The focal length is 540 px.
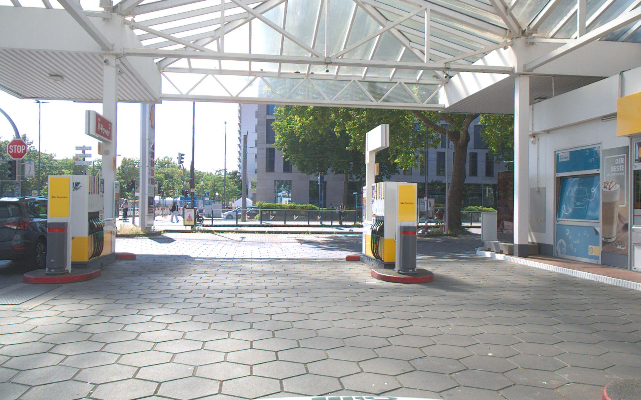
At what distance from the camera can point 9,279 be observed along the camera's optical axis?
10220 mm

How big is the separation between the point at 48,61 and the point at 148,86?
3301 millimetres

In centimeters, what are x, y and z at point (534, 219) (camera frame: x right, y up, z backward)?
(622, -64, -1604)

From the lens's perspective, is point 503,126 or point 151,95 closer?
point 151,95

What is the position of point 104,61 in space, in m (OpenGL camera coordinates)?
(-5.46, 3.20, -13.33)

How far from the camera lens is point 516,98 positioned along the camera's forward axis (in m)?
15.1

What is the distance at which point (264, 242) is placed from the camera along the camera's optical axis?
22.3 m

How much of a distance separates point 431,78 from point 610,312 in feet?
45.4

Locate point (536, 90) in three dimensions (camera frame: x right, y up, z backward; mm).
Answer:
(6623, 3201, -16933)

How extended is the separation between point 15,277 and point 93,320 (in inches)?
199

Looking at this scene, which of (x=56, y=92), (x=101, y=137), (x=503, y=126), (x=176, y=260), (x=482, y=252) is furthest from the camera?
(x=503, y=126)

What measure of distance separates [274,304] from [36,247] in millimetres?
6332

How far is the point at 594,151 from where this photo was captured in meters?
13.3

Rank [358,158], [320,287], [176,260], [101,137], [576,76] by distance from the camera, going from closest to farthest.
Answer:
1. [320,287]
2. [101,137]
3. [176,260]
4. [576,76]
5. [358,158]

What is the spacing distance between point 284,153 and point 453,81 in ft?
147

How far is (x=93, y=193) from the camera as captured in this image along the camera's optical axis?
11.2 metres

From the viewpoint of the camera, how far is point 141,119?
81.9ft

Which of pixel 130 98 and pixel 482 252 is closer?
pixel 482 252

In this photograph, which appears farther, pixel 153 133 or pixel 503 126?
pixel 503 126

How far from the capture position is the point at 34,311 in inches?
284

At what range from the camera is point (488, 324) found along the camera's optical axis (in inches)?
266

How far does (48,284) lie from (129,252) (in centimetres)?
629

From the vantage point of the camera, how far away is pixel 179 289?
9068 millimetres
